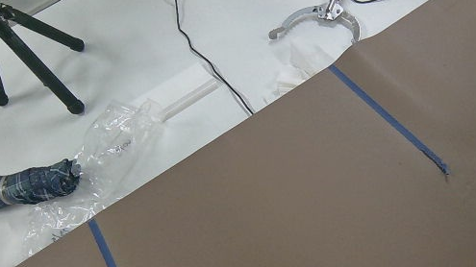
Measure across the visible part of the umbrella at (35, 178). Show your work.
Actual size ≈ 5.6 cm
Edge pixels: (33, 167), (41, 200)
Apparent size = sqrt((41 - 33)^2 + (200 - 167)^2) = 34 px
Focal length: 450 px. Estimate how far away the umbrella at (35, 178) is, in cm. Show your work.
Distance = focal length * actual size / apparent size = 450 * 5.6 / 34 = 74.1 cm
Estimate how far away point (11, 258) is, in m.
0.69
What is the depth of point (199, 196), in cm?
58.9
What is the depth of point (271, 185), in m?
0.58
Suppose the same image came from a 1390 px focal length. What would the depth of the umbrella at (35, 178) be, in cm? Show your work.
Distance = focal length * actual size / apparent size = 1390 * 5.6 / 34 = 228.9 cm
